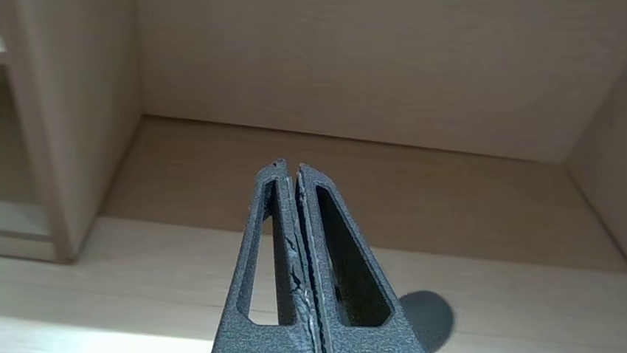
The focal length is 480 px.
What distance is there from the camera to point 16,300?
77.7 cm

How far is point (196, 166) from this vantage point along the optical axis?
1.133 meters

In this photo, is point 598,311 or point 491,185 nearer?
point 598,311

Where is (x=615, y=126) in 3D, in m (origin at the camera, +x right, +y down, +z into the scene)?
(0.707, -0.116, 1.220)

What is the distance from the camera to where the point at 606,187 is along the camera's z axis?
4.005 ft

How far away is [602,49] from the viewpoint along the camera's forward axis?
3.880 ft

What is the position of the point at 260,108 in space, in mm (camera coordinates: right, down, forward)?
(-145, -180, 1260)

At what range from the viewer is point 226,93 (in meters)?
1.229

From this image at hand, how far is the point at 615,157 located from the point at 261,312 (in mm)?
922

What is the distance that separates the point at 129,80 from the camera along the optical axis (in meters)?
1.088

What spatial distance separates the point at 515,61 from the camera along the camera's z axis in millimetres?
1196

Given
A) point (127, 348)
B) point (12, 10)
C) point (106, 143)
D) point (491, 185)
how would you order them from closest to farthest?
point (12, 10) → point (127, 348) → point (106, 143) → point (491, 185)

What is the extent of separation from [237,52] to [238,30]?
5.3 centimetres

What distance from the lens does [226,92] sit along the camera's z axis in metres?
1.229

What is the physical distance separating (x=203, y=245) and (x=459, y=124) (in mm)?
747

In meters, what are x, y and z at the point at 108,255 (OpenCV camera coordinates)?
(-0.403, 0.155, 0.887)

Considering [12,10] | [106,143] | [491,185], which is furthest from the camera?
[491,185]

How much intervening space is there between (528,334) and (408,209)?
0.356 m

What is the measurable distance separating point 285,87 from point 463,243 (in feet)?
1.852

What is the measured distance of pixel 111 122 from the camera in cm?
98.9

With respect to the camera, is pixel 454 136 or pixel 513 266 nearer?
pixel 513 266

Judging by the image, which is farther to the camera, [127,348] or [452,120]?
[452,120]

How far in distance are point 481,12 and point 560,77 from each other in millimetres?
270
